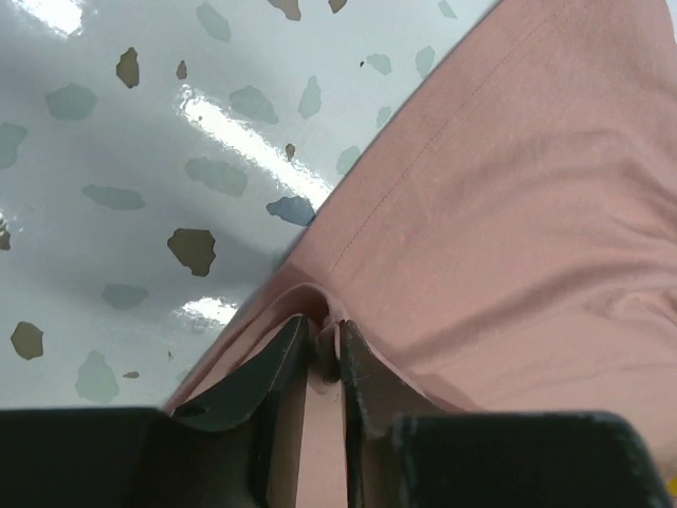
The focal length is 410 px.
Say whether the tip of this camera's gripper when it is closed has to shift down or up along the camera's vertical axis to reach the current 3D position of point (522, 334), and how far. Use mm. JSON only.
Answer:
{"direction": "down", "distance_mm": 24}

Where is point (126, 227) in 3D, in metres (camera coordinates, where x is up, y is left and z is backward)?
(0.010, 0.070, -0.132)

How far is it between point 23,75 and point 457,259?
0.583ft

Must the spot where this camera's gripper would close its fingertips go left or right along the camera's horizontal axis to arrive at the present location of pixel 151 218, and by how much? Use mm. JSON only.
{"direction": "left", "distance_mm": 55}

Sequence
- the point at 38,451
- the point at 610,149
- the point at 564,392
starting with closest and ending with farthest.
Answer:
the point at 38,451 < the point at 610,149 < the point at 564,392

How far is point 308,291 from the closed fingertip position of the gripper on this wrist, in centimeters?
2.5

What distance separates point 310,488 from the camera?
221mm

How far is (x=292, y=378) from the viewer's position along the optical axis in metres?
0.097

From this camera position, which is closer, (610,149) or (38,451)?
(38,451)

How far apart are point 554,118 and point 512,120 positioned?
0.029 m

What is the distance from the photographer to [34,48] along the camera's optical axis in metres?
0.106

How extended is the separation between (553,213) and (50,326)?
0.235 m

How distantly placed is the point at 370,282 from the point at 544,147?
0.111 meters

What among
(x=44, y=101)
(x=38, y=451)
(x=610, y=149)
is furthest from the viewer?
(x=610, y=149)

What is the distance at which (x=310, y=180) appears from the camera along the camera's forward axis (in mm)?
154

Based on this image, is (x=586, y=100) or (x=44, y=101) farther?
(x=586, y=100)

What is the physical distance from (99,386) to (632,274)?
329mm

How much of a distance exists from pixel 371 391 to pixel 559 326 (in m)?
0.236

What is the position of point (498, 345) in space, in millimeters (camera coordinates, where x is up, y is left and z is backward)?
(-53, -93, -250)

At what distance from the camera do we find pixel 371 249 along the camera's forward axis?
0.179 metres

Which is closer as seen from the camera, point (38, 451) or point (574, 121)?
point (38, 451)

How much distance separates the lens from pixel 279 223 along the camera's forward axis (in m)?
0.155

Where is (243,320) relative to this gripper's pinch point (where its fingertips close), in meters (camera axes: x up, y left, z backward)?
(-0.001, 0.032, -0.016)

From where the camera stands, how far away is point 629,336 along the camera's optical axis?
0.328 m

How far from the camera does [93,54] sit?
112mm

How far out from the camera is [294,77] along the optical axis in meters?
0.138

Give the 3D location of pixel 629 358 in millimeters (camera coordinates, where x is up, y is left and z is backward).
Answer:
(-85, -240, -344)
